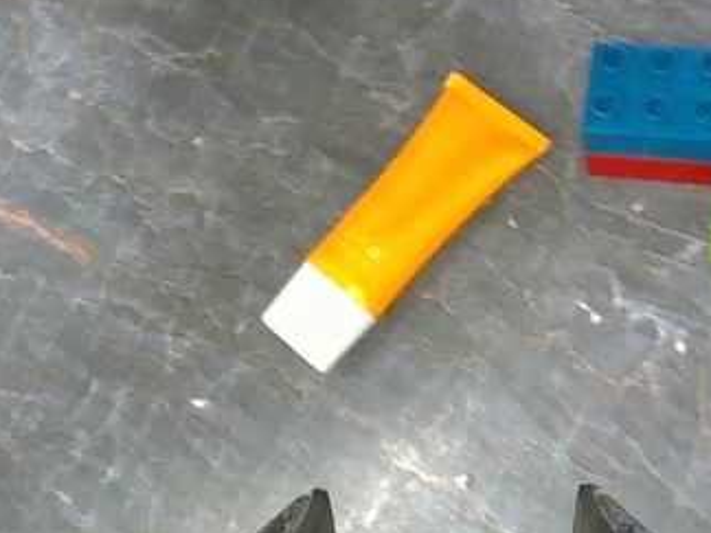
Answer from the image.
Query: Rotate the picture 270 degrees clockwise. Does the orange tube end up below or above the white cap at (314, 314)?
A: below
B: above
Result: B
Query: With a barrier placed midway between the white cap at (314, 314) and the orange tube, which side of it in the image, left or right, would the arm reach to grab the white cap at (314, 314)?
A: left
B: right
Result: A
